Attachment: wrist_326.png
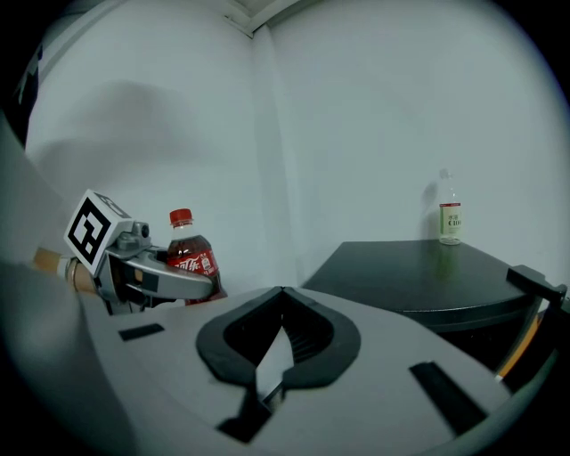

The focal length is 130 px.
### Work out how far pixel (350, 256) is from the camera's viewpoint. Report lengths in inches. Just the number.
11.7

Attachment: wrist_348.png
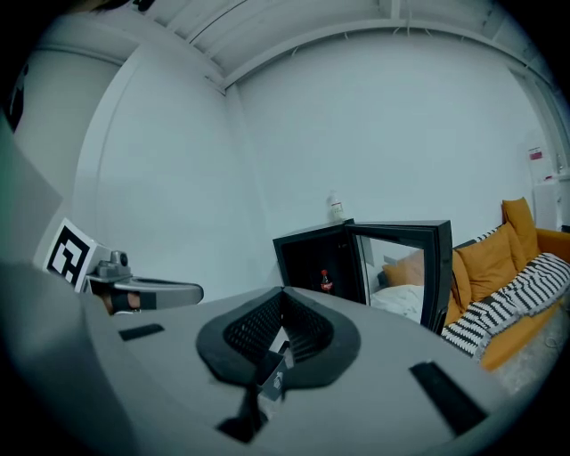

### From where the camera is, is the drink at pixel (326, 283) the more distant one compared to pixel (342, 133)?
no

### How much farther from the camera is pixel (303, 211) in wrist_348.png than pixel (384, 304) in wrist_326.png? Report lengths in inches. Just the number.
32.0

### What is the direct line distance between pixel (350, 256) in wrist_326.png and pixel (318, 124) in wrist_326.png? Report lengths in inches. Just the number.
19.2

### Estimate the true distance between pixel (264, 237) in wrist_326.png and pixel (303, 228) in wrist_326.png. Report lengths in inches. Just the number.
7.0

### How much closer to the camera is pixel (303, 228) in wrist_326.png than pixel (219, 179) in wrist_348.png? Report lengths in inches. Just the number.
11.8

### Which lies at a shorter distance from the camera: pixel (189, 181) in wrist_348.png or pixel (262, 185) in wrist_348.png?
pixel (189, 181) in wrist_348.png

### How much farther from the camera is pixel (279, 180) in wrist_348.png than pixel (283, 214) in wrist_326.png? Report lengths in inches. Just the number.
17.6

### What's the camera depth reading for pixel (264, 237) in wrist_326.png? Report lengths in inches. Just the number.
22.6

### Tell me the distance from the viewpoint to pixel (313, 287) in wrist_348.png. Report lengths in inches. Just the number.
35.0

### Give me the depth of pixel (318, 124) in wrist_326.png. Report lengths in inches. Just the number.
17.4

